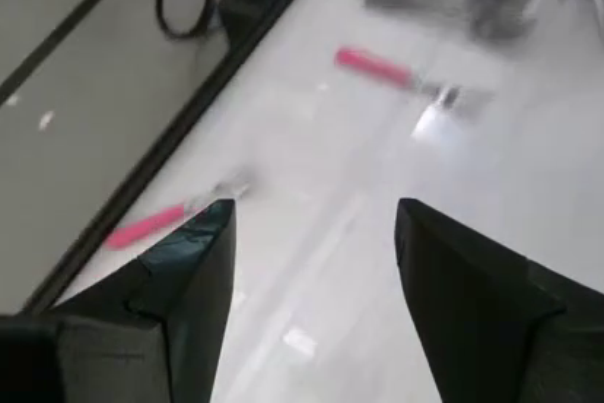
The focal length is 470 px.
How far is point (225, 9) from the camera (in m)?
1.024
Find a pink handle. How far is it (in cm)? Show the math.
Position in the image: (127, 234)
Opposite edges: (106, 244), (185, 207)
Apparent span = √((185 - 106)² + (244 - 207)²) = 87 px
True span ≈ 9.8 cm
Depth = focal length × true span / apparent span = 470 × 9.8 / 87 = 52.9 cm
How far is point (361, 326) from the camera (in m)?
0.468
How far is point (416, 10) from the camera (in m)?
0.618
